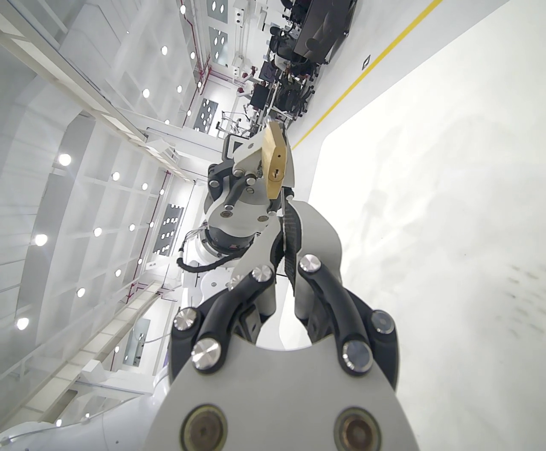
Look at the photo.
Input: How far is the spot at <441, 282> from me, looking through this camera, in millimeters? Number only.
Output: 198
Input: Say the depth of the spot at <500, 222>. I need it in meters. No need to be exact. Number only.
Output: 0.16
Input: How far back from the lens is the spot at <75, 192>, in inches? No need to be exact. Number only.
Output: 144
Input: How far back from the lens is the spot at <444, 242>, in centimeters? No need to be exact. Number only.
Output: 21
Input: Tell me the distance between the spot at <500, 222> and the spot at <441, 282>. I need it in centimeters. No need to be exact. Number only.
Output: 7
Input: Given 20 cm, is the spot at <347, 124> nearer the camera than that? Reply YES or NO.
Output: NO
